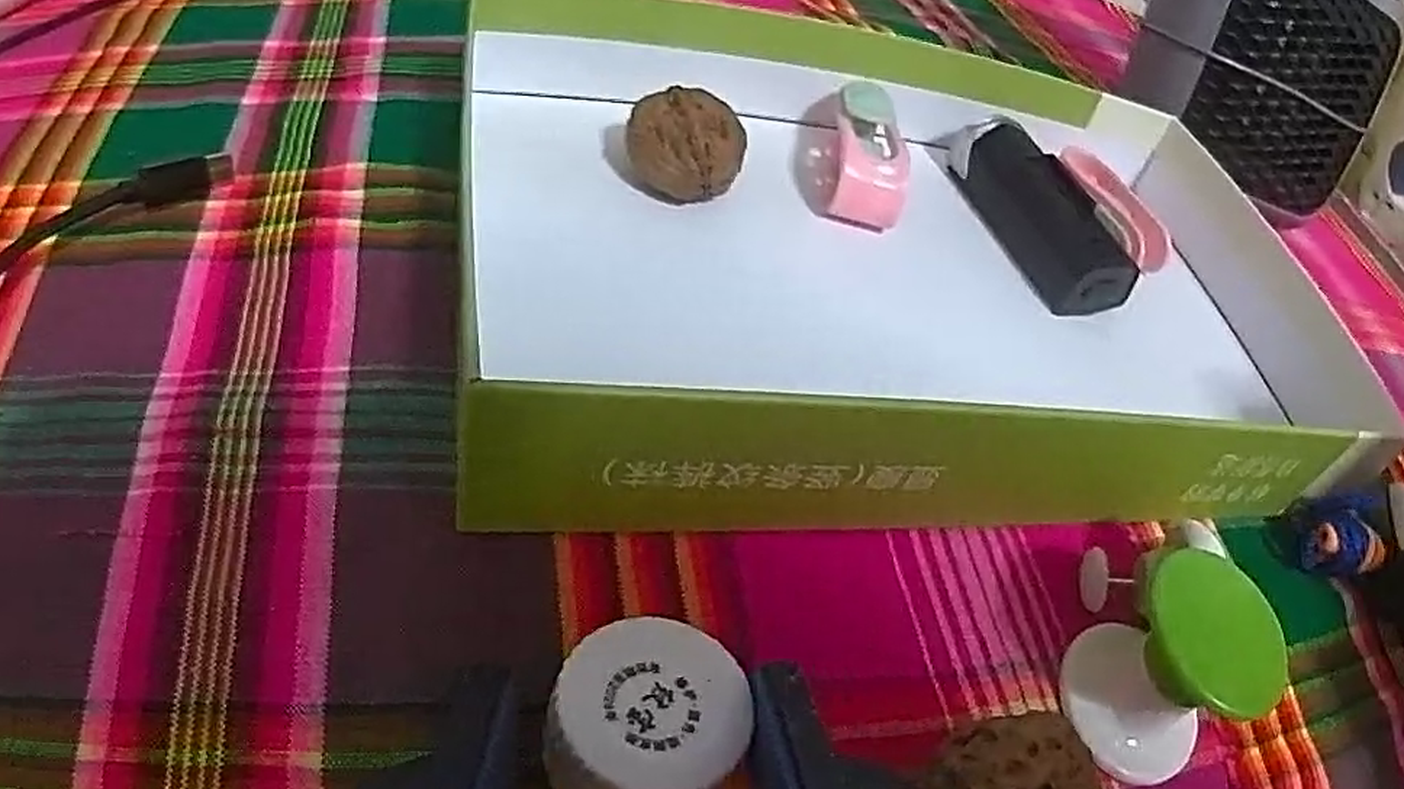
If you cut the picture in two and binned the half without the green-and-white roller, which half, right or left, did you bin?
Left

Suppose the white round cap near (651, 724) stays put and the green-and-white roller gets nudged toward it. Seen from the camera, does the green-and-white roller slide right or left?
Left

